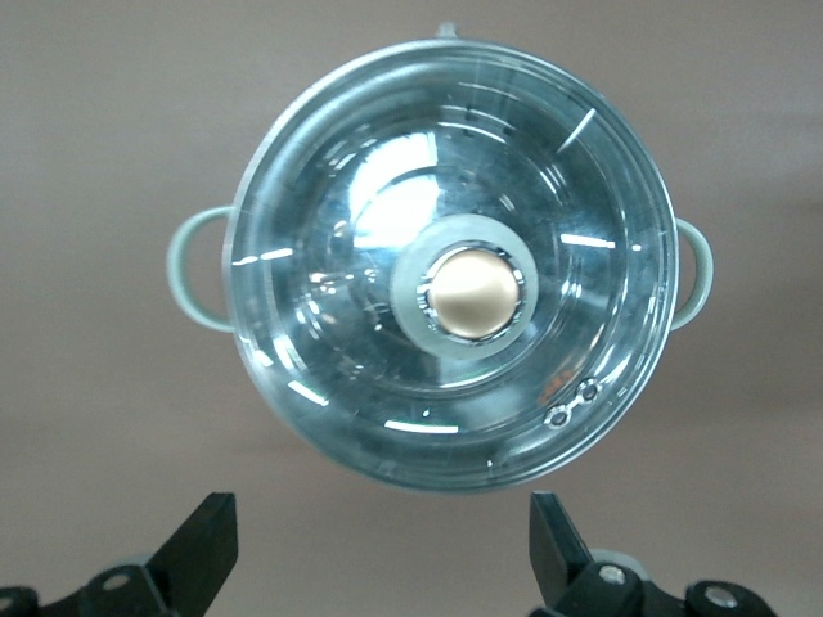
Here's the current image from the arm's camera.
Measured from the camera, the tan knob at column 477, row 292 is 0.212 m away.
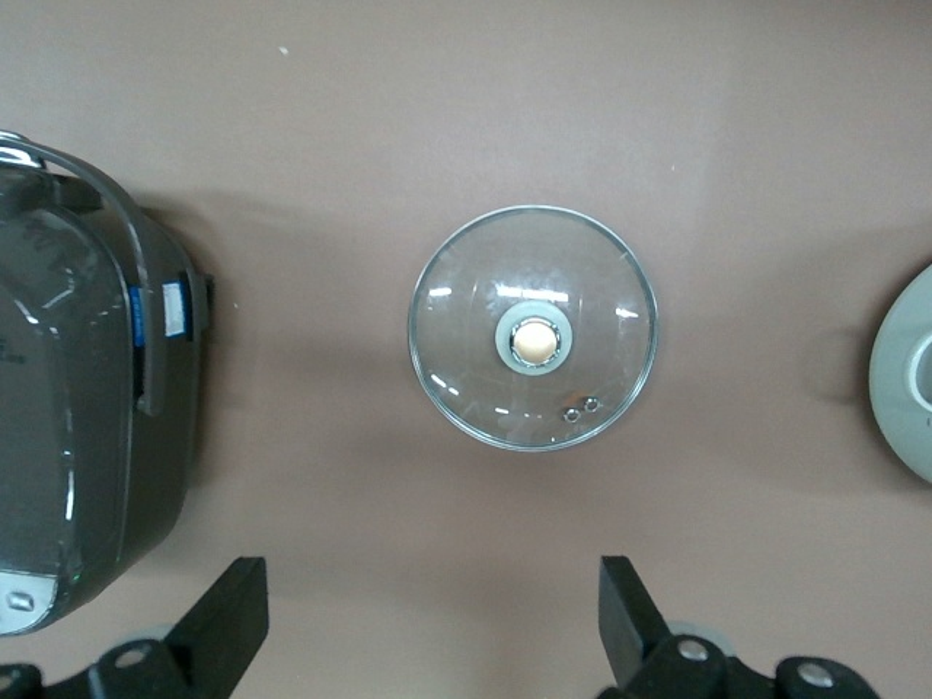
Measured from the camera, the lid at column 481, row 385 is 0.565 m away.
